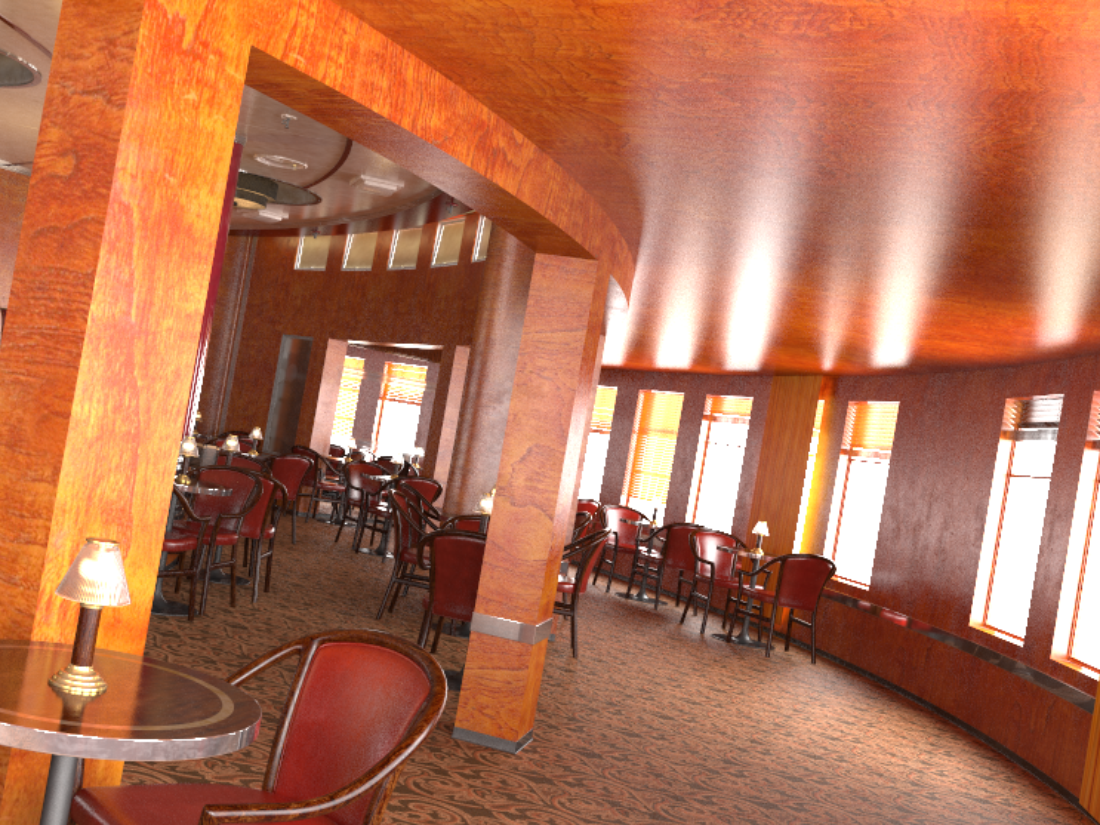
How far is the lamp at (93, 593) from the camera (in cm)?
225.1
